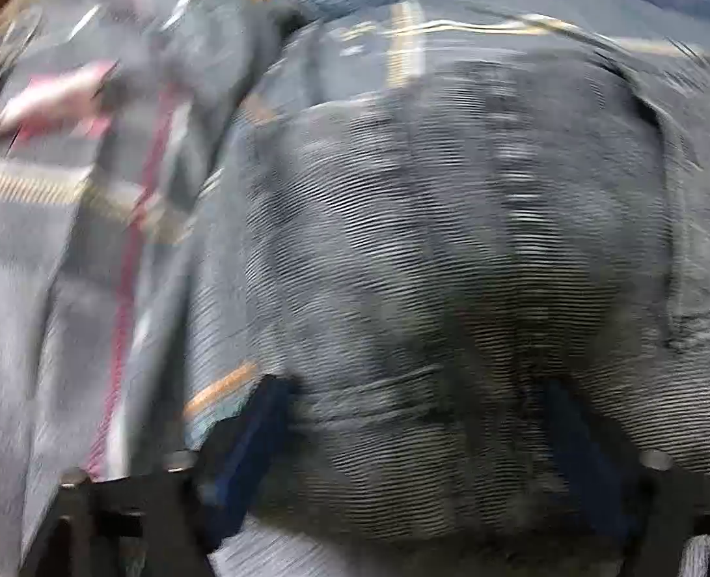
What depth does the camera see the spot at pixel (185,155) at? Approximately 203 millimeters.
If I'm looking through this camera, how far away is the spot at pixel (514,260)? The camera is 101 millimeters from the spot at pixel (514,260).
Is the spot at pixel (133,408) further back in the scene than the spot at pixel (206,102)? Nope.
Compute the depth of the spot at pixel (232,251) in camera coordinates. The spot at pixel (232,251) sits about 154 millimeters away.
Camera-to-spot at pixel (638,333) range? I'd say 89 millimeters.
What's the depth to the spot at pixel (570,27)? Somewhere near 202 millimeters.
